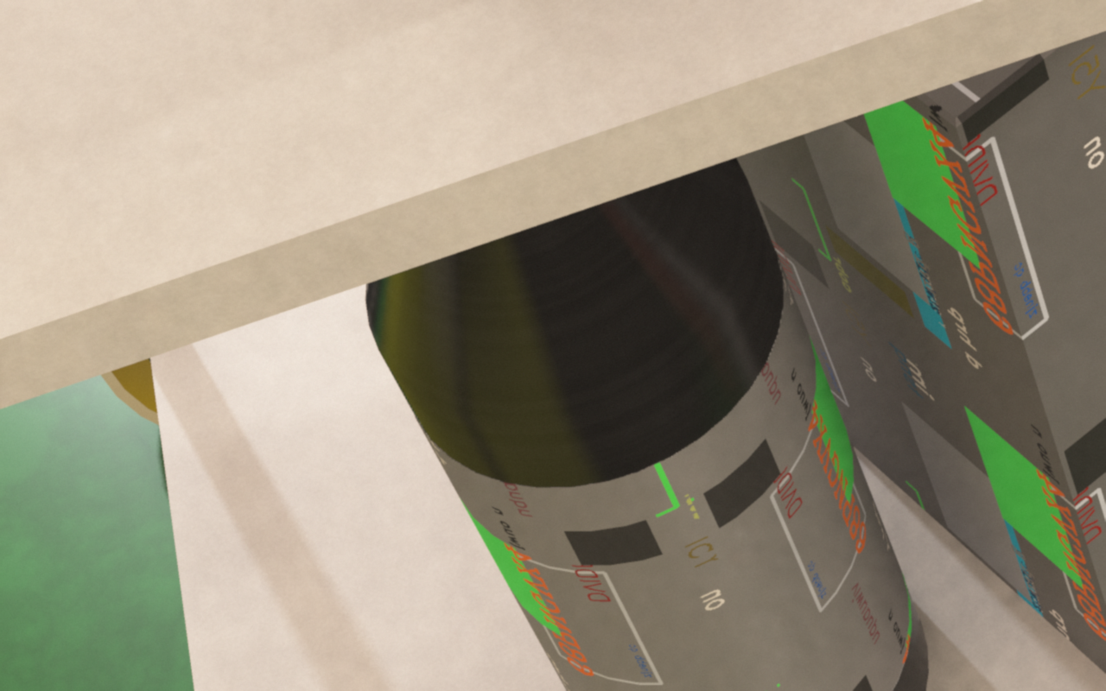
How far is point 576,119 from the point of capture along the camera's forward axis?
1.449 feet

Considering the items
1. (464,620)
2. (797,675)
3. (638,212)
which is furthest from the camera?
(464,620)

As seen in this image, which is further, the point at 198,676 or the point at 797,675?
the point at 198,676

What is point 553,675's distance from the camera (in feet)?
2.099

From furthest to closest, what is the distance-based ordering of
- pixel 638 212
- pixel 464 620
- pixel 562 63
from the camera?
pixel 464 620 > pixel 638 212 > pixel 562 63

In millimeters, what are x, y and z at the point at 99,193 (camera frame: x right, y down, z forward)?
(-60, -20, 459)

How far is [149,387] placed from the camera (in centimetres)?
98.2

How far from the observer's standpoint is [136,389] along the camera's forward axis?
97.7 centimetres

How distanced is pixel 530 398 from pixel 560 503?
2.6 centimetres

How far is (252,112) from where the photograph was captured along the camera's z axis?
460 millimetres

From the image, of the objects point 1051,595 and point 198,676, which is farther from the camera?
point 198,676

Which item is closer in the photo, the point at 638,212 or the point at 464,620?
the point at 638,212

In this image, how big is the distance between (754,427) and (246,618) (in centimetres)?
17.0

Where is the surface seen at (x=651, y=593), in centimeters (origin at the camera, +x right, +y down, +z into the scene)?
(1.6, 3.9, 54.7)

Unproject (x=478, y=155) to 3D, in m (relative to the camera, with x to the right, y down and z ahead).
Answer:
(-0.010, -0.024, 0.443)

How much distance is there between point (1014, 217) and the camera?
19.73 inches

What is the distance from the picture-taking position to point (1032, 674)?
0.610 metres

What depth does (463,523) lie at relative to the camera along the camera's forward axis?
0.667 m

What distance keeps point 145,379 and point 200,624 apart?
12.61 inches

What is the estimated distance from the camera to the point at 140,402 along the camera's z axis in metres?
0.968

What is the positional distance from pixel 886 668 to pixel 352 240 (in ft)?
0.601

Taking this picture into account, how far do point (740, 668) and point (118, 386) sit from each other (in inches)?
17.22

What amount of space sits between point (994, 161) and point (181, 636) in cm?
49.8
